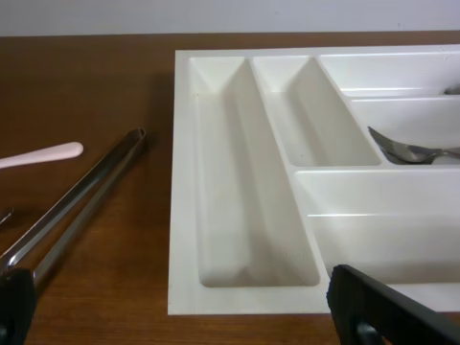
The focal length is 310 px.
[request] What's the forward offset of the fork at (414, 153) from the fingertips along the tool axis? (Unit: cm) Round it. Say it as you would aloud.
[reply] twenty-three centimetres
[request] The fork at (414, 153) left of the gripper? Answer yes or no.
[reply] no
